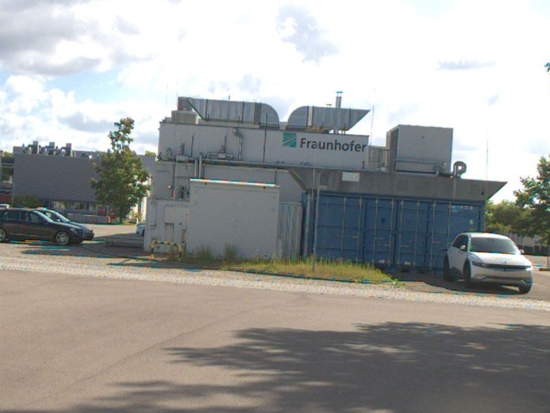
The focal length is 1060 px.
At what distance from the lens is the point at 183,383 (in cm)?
922

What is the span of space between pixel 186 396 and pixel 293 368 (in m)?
2.12

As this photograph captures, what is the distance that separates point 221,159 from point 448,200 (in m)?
9.94

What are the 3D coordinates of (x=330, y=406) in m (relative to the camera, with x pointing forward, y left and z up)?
(8.69, -0.45, -1.56)

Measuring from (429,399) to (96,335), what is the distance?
417cm

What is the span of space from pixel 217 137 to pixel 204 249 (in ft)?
30.4

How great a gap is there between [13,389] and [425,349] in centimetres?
609

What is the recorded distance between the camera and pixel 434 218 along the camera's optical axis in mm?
37352

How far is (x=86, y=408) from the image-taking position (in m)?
7.89

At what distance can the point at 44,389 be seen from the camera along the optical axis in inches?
335

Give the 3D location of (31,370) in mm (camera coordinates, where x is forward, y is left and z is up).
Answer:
(9200, 2150, -1384)

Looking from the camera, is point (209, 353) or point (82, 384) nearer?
point (82, 384)

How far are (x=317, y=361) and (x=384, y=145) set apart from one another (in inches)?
1450

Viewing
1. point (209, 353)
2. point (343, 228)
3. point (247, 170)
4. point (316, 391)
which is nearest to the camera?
point (316, 391)

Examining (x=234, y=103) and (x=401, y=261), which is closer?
(x=401, y=261)

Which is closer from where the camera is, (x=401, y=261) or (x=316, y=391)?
(x=316, y=391)

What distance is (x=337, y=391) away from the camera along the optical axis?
9516 millimetres

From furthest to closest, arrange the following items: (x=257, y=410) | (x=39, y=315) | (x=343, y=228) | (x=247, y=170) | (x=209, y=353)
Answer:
1. (x=247, y=170)
2. (x=343, y=228)
3. (x=39, y=315)
4. (x=209, y=353)
5. (x=257, y=410)

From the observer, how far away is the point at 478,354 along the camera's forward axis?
12844 mm

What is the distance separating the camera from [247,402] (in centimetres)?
863

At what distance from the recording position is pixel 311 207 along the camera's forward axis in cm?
3730

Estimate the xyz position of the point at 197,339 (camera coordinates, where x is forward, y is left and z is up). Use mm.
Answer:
(12167, 896, -1462)

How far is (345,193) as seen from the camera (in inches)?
1466
